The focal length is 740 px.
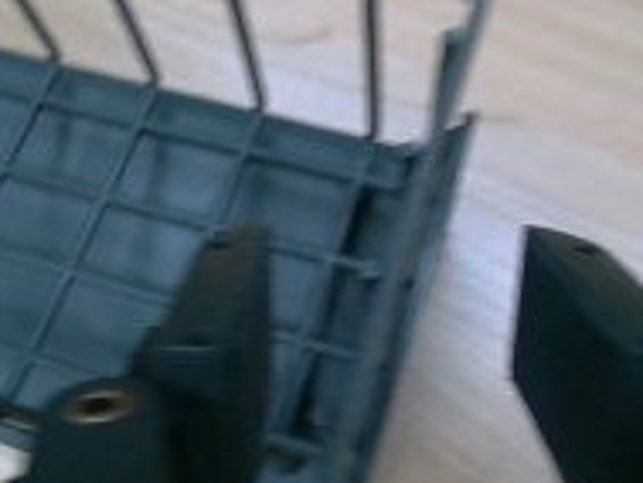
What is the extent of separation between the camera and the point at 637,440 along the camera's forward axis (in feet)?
0.234

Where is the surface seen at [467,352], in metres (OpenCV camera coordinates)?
(0.039, 0.029, 0.193)

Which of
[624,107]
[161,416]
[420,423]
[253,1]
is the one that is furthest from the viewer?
[253,1]

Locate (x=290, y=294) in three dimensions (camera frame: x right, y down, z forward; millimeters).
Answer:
(-7, 12, 172)

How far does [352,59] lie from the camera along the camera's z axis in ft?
0.759

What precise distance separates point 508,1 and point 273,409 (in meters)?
0.153

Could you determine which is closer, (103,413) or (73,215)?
(103,413)

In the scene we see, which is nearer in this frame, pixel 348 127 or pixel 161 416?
pixel 161 416

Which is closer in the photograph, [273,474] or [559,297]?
[559,297]

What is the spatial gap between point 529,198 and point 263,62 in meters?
0.092

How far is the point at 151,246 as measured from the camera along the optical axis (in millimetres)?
185

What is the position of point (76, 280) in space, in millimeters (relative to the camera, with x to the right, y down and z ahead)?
(-61, 10, 185)

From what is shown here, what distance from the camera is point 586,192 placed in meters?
0.209

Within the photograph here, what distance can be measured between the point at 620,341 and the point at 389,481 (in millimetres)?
122

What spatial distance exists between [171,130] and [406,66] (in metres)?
0.081

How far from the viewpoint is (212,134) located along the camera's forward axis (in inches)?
7.50

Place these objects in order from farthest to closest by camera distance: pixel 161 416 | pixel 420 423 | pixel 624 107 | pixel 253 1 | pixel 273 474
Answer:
pixel 253 1, pixel 624 107, pixel 420 423, pixel 273 474, pixel 161 416

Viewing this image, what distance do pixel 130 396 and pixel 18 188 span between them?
0.138m

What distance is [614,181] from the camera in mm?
209

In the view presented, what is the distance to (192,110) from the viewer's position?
19.4cm

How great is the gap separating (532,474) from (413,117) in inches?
4.26

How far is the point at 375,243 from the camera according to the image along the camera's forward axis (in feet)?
0.565

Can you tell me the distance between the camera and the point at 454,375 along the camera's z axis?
0.627ft
